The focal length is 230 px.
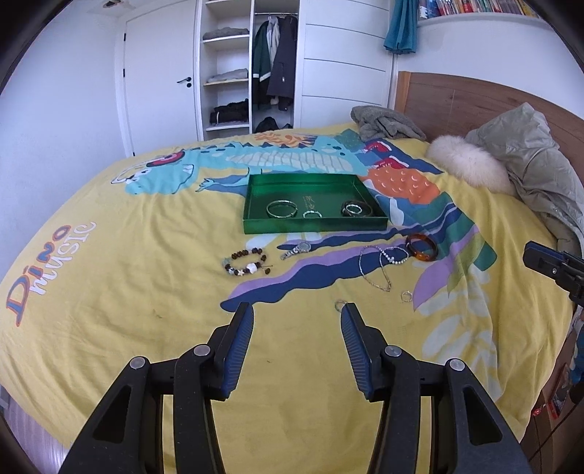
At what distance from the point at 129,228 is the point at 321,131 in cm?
114.4

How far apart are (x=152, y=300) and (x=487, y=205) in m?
0.706

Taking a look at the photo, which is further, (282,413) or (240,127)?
(240,127)

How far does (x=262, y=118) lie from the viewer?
1681 millimetres

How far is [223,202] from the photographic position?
0.515 meters

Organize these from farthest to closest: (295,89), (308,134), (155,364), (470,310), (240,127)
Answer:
(240,127), (295,89), (308,134), (470,310), (155,364)

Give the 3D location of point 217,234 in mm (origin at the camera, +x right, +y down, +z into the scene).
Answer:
(-157, -27, 427)

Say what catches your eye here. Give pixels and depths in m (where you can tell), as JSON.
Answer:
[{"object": "open wardrobe", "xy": [248, 73], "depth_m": 1.280}, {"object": "small ring", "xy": [406, 296]}, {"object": "wooden headboard", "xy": [474, 98]}, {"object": "small bracelet", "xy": [312, 214]}, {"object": "fur-trimmed jacket", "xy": [510, 171]}, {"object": "beaded bracelet", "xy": [245, 261]}]

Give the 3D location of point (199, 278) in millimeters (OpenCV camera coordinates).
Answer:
(-160, 50, 345)

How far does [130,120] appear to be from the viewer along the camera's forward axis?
1.617 m

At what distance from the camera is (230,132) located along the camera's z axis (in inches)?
64.41

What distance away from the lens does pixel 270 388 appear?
8.91 inches

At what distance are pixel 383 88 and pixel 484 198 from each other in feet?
4.779

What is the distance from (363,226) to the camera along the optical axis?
1.488 ft

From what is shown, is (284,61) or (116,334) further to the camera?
(284,61)

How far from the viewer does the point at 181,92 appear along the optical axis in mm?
1576

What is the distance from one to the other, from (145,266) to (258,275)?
22.2 centimetres

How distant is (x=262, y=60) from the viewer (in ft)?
3.971
